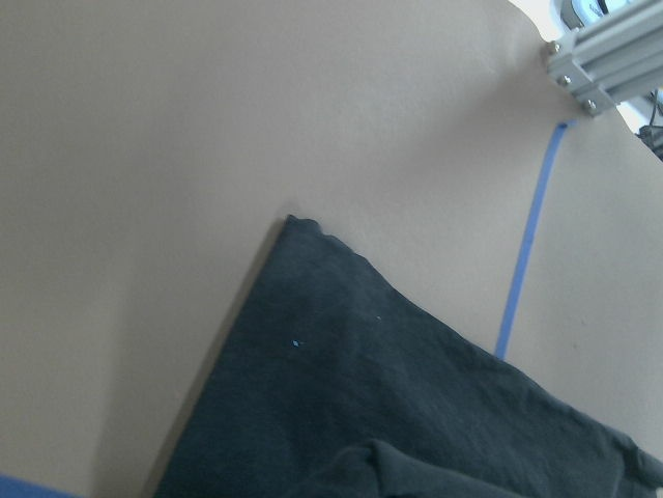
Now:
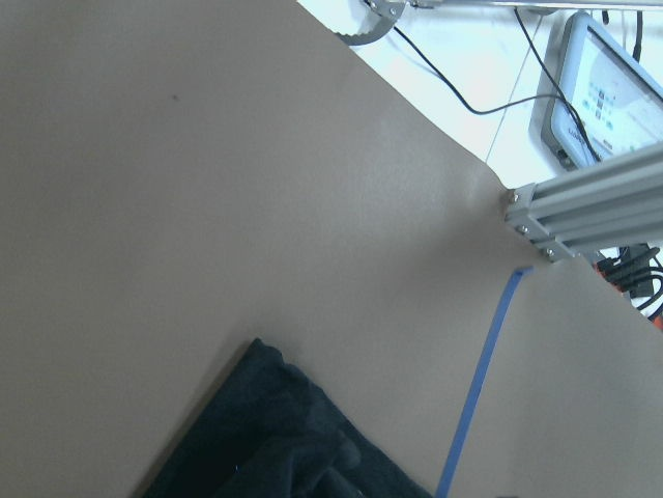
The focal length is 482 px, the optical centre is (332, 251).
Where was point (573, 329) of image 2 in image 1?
[614, 184]
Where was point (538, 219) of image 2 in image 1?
[581, 65]
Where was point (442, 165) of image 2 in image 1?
[483, 15]
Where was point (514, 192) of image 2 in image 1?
[554, 43]
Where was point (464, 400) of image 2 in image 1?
[519, 247]
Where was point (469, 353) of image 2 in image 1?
[521, 202]
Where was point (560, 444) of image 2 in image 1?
[609, 292]
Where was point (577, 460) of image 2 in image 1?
[624, 308]
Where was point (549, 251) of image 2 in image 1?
[591, 103]
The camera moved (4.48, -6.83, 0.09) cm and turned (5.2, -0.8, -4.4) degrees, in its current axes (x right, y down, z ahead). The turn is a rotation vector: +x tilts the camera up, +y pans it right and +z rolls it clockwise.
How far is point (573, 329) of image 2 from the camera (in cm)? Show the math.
Same point in image 1: (614, 184)
Lens distortion: small
Without the rotation = (614, 184) rotated by (-5.2, 0.8, 4.4) degrees = (624, 250)
Parallax in y = 250 − 329 = -79 px
Pixels from centre = 250 − 251 = -1 px
Depth = (focal length × move down − pixels from centre × move ahead) / parallax = (482 × (-6.83) − (-1) × 0.09) / (-79) = (-3292.06 − (-0.09)) / (-79) = -3291.97 / (-79) = 41.7 cm
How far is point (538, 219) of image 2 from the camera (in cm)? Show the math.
Same point in image 1: (581, 65)
Lens distortion: small
Without the rotation = (581, 65) rotated by (-5.2, 0.8, 4.4) degrees = (594, 132)
Parallax in y = 132 − 219 = -87 px
Pixels from centre = 132 − 251 = -119 px
Depth = (focal length × move down − pixels from centre × move ahead) / parallax = (482 × (-6.83) − (-119) × 0.09) / (-87) = (-3292.06 − (-10.71)) / (-87) = -3281.35 / (-87) = 37.7 cm
